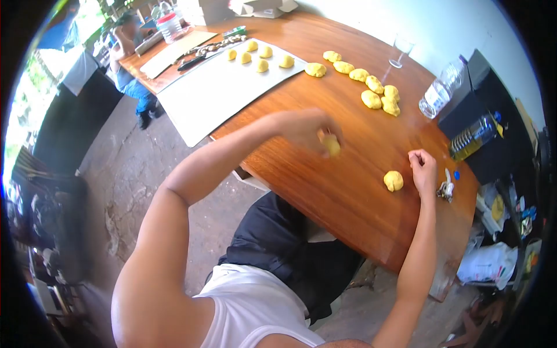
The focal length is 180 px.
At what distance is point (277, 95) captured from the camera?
0.47 m

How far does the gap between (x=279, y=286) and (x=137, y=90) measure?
173.2cm

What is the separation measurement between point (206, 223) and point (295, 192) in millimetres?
947

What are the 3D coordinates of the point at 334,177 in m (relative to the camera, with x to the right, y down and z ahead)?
(0.122, 0.012, 0.376)

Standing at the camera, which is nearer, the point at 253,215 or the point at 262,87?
the point at 262,87

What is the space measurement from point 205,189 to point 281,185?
0.514ft

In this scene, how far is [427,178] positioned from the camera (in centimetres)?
29.9

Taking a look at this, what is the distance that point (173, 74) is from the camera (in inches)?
21.46

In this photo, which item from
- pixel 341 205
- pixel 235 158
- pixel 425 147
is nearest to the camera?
pixel 235 158

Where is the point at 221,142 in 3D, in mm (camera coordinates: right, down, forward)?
(-91, -48, 276)

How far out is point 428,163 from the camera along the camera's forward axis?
31.0 cm

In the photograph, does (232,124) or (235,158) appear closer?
(235,158)

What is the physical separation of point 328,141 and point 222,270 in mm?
453

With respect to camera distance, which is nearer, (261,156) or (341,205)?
(341,205)

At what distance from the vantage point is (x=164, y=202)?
22.6 centimetres

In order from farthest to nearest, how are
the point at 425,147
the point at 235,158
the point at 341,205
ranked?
the point at 425,147, the point at 341,205, the point at 235,158

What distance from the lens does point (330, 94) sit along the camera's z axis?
46.3 centimetres

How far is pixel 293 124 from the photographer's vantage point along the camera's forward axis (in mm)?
279

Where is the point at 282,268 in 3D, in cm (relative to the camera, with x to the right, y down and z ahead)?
(1.2, 26.7, 44.7)

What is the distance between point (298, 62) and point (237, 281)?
0.67m

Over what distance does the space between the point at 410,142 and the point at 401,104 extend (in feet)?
0.53

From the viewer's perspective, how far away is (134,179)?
126.0 centimetres

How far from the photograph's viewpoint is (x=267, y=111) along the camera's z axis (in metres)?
0.44
